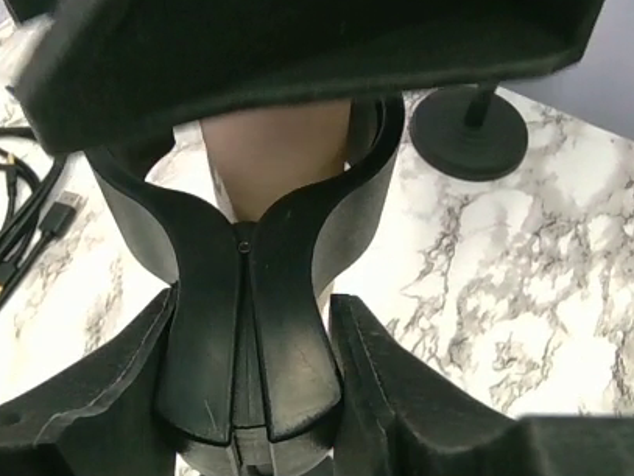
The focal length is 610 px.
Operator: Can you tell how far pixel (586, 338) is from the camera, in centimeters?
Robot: 47.8 cm
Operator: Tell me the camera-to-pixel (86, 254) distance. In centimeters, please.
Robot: 48.1 cm
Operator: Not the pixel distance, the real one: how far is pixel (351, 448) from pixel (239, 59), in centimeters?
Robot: 6.1 cm
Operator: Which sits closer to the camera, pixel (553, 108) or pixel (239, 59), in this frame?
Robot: pixel (239, 59)
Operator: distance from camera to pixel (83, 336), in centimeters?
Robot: 44.3 cm
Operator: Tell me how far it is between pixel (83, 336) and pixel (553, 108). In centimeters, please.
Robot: 52.7 cm
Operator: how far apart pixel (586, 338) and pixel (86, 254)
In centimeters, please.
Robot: 39.8 cm
